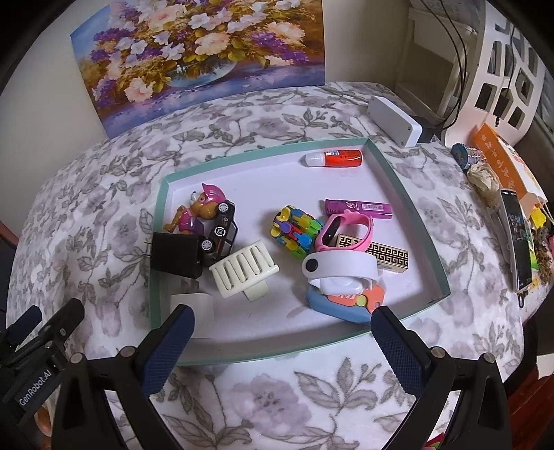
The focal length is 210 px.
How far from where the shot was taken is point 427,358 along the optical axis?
0.059 meters

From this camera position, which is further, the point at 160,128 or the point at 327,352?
the point at 160,128

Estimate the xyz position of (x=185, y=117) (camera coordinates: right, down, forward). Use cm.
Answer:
(-20.5, -27.2, 36.8)

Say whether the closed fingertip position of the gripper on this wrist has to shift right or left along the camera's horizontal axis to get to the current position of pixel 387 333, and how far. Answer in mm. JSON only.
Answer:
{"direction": "right", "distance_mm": 50}

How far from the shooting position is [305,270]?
0.496ft

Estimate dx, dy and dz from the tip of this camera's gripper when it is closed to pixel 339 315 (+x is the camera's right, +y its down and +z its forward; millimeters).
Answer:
(50, 26, 45)

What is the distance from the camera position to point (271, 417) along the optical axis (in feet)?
0.491

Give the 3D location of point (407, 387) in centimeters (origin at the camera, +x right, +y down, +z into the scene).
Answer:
(5.2, 6.0, 6.2)

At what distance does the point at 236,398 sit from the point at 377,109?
468 millimetres

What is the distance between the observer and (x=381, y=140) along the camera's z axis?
0.980 feet

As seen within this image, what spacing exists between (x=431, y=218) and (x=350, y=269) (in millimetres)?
183

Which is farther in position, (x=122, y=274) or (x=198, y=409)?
(x=122, y=274)

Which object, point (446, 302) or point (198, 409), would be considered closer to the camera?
point (198, 409)

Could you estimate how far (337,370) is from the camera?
0.167 metres

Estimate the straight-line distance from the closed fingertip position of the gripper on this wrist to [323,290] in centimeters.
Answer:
5.5

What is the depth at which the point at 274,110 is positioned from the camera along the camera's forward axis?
1.116 feet

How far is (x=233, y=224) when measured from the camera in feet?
0.691

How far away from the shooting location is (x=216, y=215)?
216mm

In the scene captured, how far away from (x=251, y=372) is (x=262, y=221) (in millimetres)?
159

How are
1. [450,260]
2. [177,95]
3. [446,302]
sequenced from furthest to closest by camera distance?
[177,95], [450,260], [446,302]

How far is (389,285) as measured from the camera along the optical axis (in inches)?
7.76

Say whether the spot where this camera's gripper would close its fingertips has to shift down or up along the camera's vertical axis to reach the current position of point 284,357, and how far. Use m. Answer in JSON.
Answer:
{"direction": "down", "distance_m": 0.068}

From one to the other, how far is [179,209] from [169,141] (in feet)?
0.685

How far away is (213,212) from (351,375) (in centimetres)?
21.3

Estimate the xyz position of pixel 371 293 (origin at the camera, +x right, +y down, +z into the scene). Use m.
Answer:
(0.081, 0.044, 0.174)

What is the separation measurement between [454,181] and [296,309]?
33.0 cm

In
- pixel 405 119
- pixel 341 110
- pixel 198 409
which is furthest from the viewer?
pixel 341 110
